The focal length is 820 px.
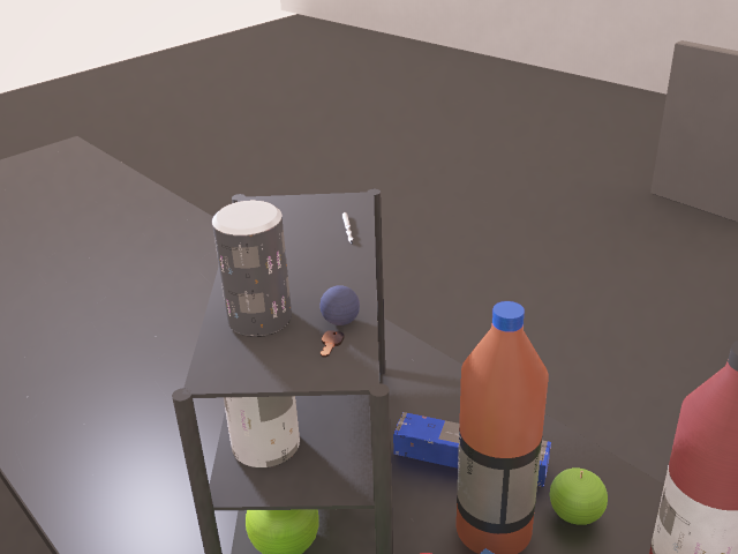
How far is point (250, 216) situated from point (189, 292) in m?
0.709

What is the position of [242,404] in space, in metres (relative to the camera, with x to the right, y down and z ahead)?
(-0.126, 0.127, 0.806)

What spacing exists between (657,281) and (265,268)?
2227 mm

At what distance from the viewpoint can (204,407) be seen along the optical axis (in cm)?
116.9

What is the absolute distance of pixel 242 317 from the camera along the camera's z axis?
0.790m

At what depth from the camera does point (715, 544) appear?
0.816m

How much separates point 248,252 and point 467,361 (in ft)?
0.854

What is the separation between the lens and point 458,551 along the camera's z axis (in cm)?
94.6

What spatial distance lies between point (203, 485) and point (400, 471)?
0.340 meters

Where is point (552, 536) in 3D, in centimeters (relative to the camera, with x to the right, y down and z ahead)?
(21.3, 30.1, 96.2)

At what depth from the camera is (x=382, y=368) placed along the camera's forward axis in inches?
47.92

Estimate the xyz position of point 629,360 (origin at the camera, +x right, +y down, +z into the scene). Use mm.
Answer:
(742, 240, 2381)

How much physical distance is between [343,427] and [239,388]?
200 mm

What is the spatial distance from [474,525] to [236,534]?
0.280m

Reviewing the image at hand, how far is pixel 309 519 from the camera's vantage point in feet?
2.981

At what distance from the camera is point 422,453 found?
3.484 feet

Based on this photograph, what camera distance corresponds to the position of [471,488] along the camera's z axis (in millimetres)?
899

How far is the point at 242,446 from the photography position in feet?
2.753
